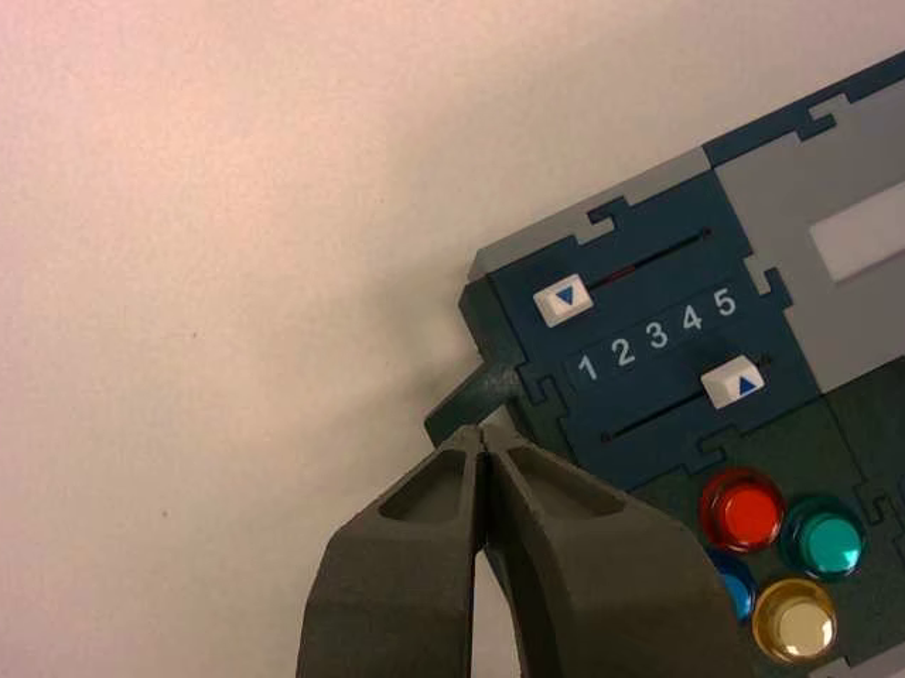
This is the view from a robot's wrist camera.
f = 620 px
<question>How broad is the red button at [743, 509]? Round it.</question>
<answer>3 cm</answer>
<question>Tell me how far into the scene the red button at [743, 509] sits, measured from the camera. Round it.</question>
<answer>23 cm</answer>
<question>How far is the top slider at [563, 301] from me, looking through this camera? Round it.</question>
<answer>22 cm</answer>
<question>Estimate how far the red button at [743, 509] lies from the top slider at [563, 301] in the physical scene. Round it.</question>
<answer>10 cm</answer>
